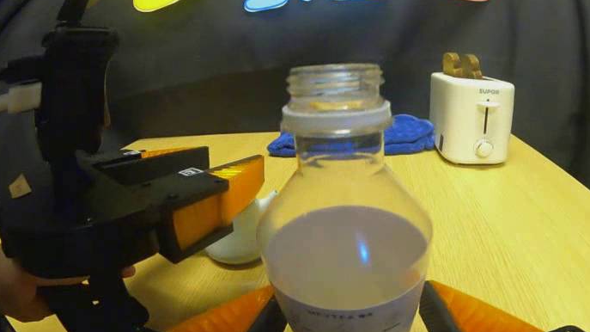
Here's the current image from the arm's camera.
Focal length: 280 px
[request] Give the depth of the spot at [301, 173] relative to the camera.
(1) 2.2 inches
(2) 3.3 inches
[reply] 2
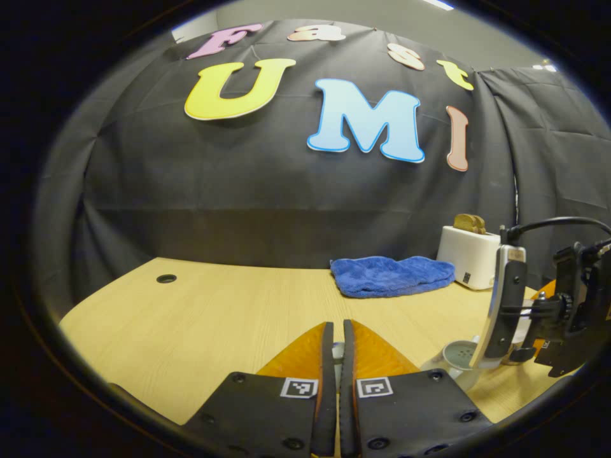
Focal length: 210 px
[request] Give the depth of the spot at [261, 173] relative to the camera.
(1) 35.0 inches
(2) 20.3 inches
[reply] 2
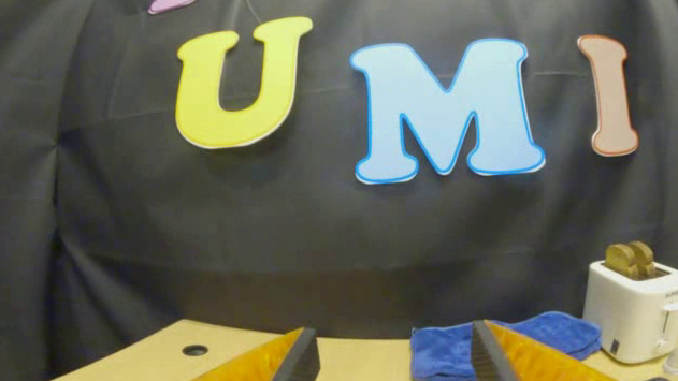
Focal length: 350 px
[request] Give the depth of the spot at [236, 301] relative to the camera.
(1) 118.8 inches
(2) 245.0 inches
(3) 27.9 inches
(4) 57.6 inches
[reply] 3
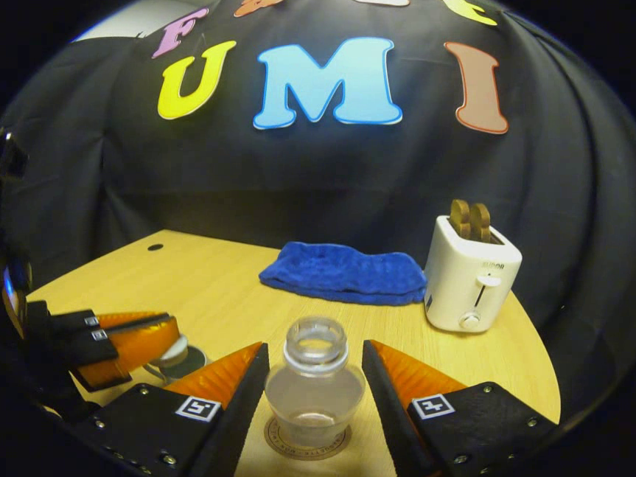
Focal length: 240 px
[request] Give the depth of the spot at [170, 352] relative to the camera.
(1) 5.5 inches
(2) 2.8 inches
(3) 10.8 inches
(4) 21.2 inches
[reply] 1
